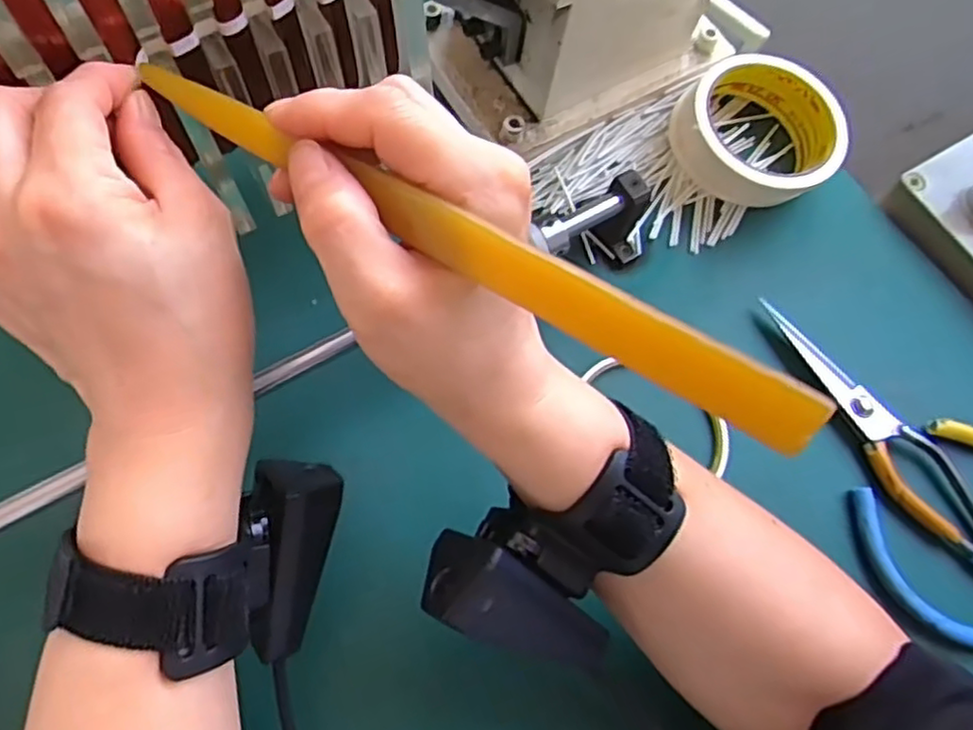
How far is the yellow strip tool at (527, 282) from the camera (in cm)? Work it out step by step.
Opposite edges: (143, 81), (816, 431)
True span across the line of sight ≈ 20.2 cm
Span in pixels = sqrt((816 - 143)^2 + (431 - 81)^2) = 759 px
Focal length ≈ 680 px
Distance = focal length * true span / span in pixels = 680 * 20.2 / 759 = 18.1 cm
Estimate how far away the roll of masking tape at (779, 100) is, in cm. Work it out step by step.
Opposite edges: (667, 130), (848, 130)
True span across the line of sight ≈ 10.9 cm
Span in pixels = 848 - 667 = 181 px
Distance = focal length * true span / span in pixels = 680 * 10.9 / 181 = 41.0 cm
